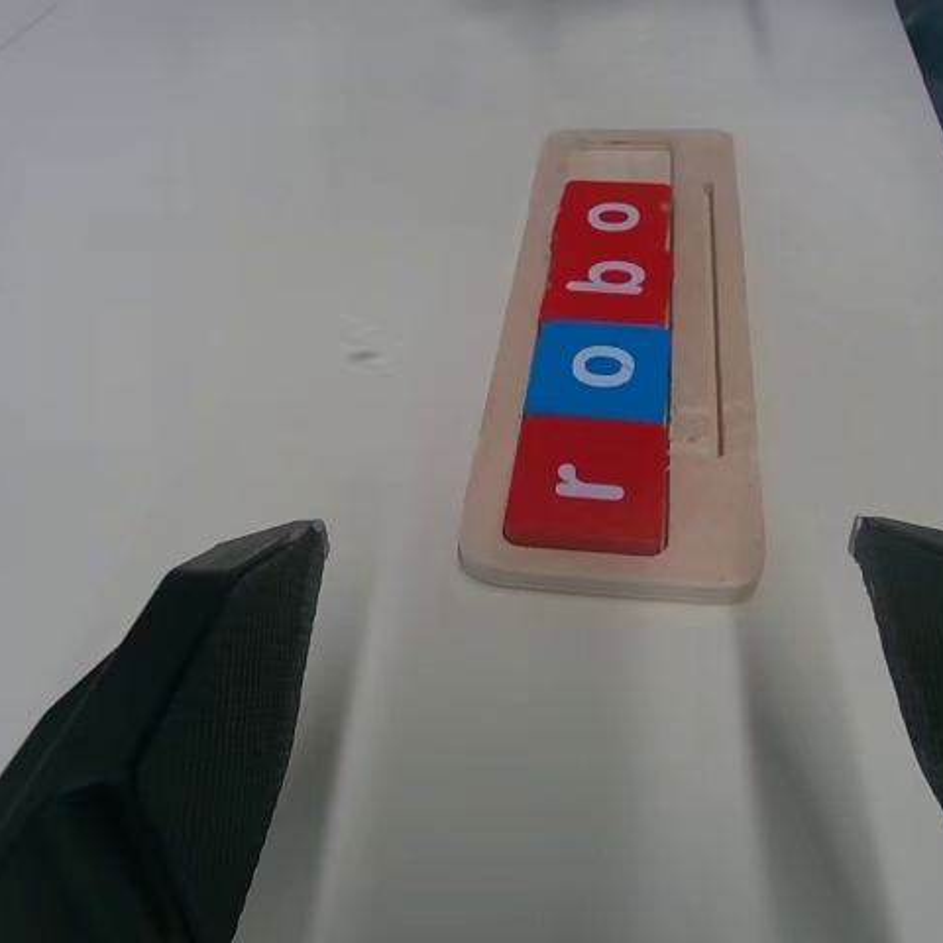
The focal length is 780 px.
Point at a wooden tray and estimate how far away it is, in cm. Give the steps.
Location: (735, 354)
Edges: (498, 359), (752, 369)
Span in the image = √((752 − 498)² + (369 − 359)²) = 254 px
True span ≈ 6.2 cm
Distance = focal length × true span / span in the image = 780 × 6.2 / 254 = 19.0 cm
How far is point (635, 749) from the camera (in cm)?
14.1
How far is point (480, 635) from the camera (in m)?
0.157
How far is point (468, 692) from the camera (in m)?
0.149
